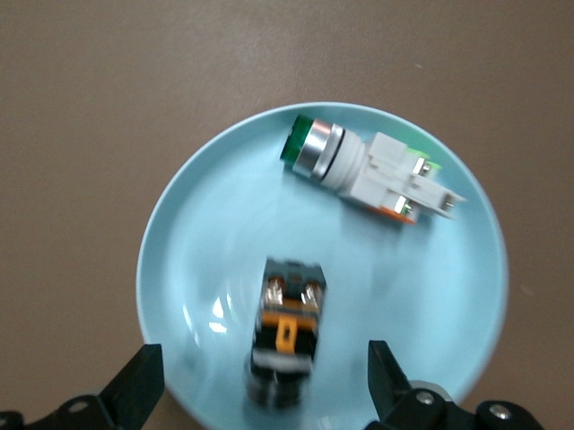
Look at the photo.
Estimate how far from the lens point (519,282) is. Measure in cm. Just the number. 19.7
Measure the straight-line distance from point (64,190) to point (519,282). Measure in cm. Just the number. 25.5
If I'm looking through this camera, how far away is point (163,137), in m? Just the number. 0.180
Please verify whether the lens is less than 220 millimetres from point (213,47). Yes.
